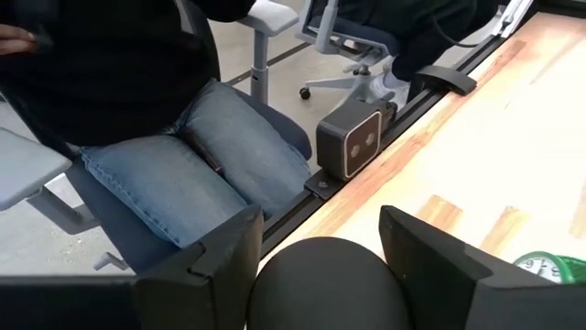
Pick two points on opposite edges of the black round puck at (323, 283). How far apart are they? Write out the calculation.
Actual span: about 4.0 cm
Edge pixels: (255, 283), (397, 283)
Span in the image = 397 - 255 = 142 px
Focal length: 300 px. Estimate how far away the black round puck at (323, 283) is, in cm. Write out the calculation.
Depth = focal length * actual span / span in the image = 300 * 4.0 / 142 = 8.5 cm
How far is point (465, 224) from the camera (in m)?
0.21
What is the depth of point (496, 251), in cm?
19.2
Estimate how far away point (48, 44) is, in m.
0.45
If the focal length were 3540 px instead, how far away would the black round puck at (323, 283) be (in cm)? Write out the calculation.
Depth = focal length * actual span / span in the image = 3540 * 4.0 / 142 = 99.7 cm
